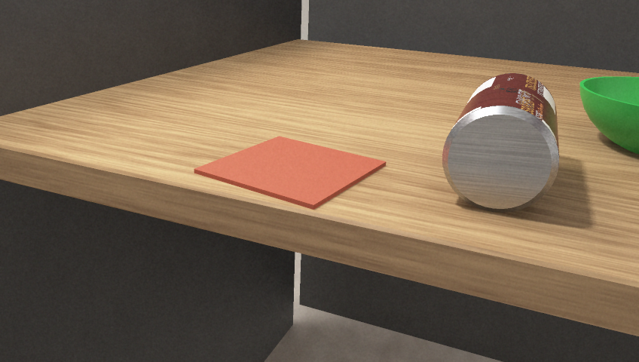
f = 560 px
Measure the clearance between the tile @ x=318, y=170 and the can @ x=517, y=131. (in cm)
5
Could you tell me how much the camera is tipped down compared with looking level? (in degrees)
22
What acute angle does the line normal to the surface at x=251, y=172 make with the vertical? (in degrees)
0
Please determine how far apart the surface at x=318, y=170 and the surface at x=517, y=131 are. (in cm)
14
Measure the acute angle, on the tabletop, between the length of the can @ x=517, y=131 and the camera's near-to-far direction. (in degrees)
20
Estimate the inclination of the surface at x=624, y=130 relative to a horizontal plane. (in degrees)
54
